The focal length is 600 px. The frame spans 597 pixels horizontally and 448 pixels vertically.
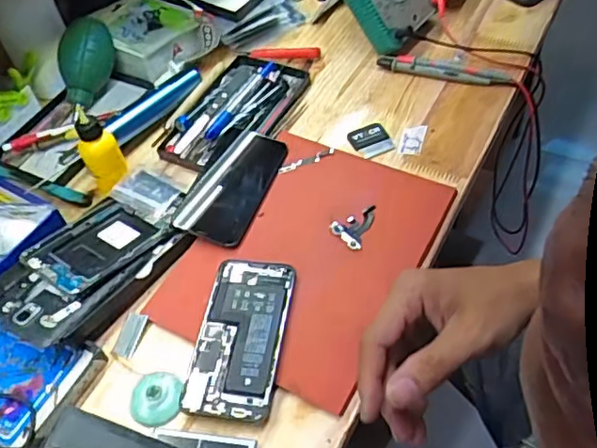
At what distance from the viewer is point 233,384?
47.0 centimetres

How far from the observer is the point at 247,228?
0.568 meters

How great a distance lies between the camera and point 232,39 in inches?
28.61

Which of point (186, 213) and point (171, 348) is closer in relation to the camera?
point (171, 348)

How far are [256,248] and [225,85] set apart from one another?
237 millimetres

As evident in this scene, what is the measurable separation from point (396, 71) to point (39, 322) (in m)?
0.461

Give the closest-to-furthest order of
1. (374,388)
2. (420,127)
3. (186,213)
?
(374,388), (186,213), (420,127)

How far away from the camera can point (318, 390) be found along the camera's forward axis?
470 mm

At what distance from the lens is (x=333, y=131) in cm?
64.3

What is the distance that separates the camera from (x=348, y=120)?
2.141 feet

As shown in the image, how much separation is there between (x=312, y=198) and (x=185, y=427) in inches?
9.42

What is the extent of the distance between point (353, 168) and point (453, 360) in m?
0.292

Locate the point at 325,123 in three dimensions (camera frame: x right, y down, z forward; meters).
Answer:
(0.030, -0.109, 0.655)

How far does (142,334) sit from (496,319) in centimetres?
29.9

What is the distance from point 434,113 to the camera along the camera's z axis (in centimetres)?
65.1

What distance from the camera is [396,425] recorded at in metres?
0.368

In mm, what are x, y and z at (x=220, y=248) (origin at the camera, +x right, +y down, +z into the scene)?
(-72, 23, 556)

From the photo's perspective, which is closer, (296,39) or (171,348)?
(171,348)

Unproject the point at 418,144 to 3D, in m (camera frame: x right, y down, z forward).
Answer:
(0.125, -0.083, 0.627)

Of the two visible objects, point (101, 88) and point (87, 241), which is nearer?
point (87, 241)

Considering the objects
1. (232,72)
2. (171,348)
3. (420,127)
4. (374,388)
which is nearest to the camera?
(374,388)

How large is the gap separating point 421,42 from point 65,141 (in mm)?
422

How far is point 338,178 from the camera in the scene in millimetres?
595
